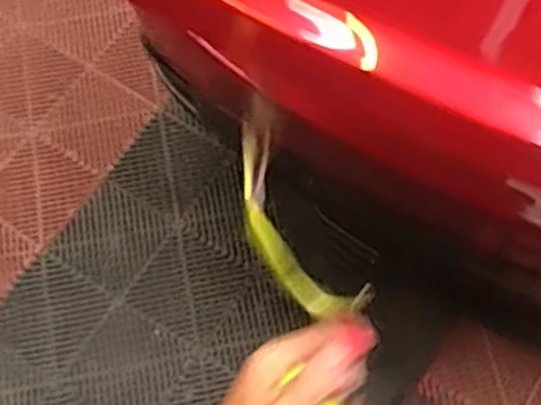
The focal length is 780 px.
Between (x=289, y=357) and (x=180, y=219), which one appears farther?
(x=180, y=219)

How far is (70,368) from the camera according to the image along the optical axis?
1571 mm

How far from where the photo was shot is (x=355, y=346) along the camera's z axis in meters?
0.495

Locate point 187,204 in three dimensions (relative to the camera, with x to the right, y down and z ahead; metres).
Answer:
(-0.168, 0.005, 1.656)

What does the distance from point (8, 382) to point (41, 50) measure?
73.4cm

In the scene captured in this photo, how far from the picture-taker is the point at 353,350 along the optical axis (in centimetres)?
49.3

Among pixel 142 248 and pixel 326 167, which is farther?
pixel 142 248

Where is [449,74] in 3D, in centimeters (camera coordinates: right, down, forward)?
(25.7, -18.3, 110.3)

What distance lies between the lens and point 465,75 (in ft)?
3.600

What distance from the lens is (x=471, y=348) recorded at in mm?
1488

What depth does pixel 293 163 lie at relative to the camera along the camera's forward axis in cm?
122.6

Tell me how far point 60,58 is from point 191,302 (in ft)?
2.092

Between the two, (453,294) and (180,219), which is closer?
(453,294)

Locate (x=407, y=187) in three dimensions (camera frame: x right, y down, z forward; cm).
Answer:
(22.1, -2.4, 124.2)

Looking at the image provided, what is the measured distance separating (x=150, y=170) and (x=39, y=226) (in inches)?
10.01

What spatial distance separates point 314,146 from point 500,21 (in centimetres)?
33.5

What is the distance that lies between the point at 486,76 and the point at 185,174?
0.765 m

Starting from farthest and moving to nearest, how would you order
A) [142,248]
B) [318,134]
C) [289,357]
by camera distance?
[142,248] → [318,134] → [289,357]

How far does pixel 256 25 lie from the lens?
104.0 cm

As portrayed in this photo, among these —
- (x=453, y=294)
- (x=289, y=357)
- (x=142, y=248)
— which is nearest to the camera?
(x=289, y=357)

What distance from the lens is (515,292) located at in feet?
4.811

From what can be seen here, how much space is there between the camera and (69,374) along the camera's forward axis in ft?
5.148

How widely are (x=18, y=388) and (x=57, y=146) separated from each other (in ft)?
1.712
